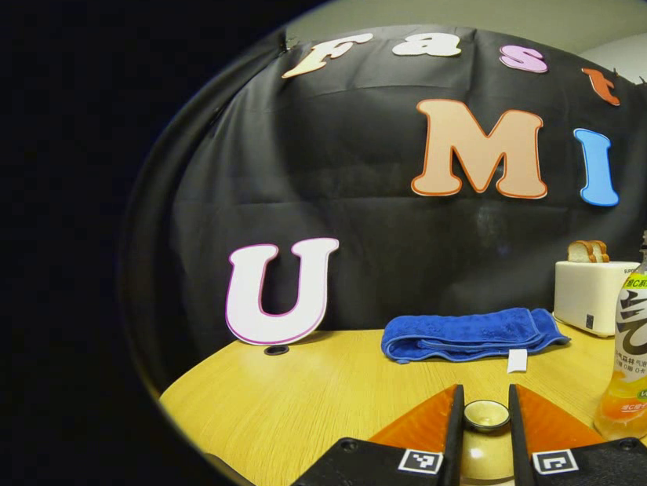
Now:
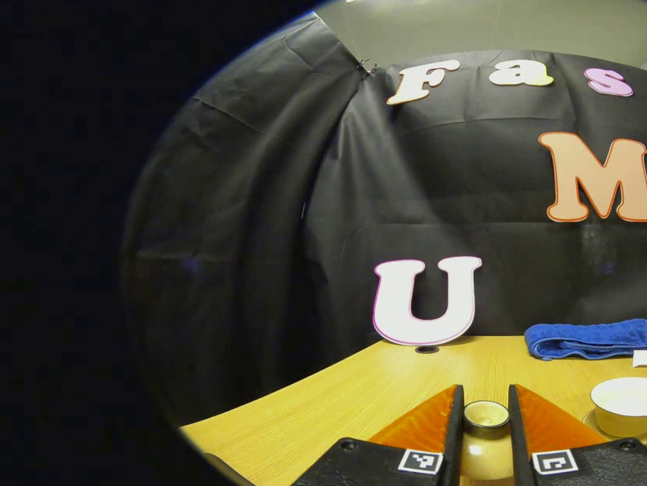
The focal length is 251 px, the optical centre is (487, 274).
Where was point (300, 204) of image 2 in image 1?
[175, 189]
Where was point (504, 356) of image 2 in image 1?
[359, 356]
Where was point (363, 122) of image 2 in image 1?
[252, 97]
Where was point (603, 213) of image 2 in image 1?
[479, 187]
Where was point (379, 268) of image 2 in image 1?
[233, 256]
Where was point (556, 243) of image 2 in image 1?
[423, 220]
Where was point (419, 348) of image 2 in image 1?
[269, 349]
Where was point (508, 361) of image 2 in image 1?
[364, 363]
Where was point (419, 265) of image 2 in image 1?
[273, 250]
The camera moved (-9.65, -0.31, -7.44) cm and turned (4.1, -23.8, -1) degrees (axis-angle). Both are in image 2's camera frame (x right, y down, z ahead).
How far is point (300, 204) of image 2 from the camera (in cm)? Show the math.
Same point in image 1: (175, 189)
Lens distortion: too large to triangulate
Depth: about 50.4 cm
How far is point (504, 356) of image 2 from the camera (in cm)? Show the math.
Same point in image 1: (359, 356)
Lens distortion: too large to triangulate
Depth: about 48.4 cm
